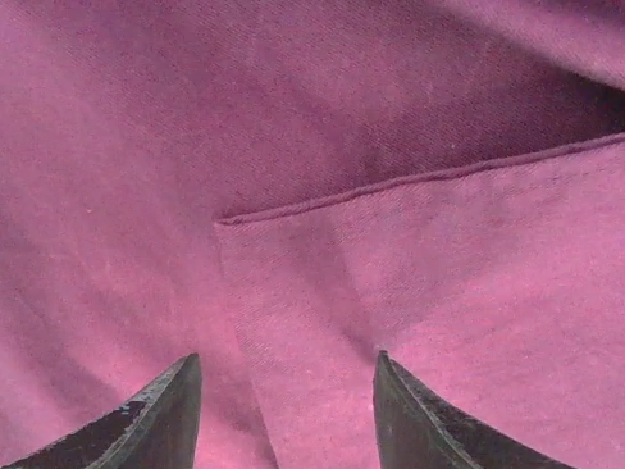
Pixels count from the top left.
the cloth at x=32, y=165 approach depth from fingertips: 4cm.
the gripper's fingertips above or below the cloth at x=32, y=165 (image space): Below.
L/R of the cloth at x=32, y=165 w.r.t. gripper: Left.
